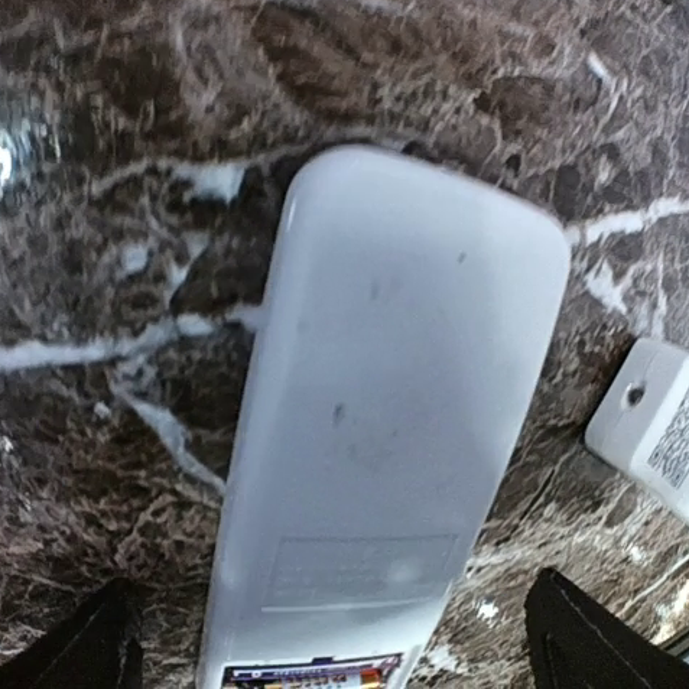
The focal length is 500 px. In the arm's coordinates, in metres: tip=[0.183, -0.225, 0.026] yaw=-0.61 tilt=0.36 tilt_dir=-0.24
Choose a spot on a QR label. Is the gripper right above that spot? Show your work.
QR label: at (678, 451)
Spot straight below the gripper: (336, 606)
Offset right in the image ~ 0.097 m
Offset up in the image ~ 0.017 m
Image right, in the arm's axes = (cos(yaw), sin(yaw)) = (cos(-0.61), sin(-0.61)) = (0.820, -0.573)
Image up, in the arm's axes = (-sin(yaw), cos(yaw)) = (0.573, 0.820)
Move = offset right * image right + offset up * image up = 0.097 * (0.820, -0.573) + 0.017 * (0.573, 0.820) = (0.089, -0.042) m
Target = tip + move = (0.183, -0.225) + (0.089, -0.042) = (0.272, -0.267) m
Length of the move = sqrt(0.089**2 + (-0.042)**2) = 0.098 m
Lined up (within 0.02 m)? 0.098 >= 0.02, so no
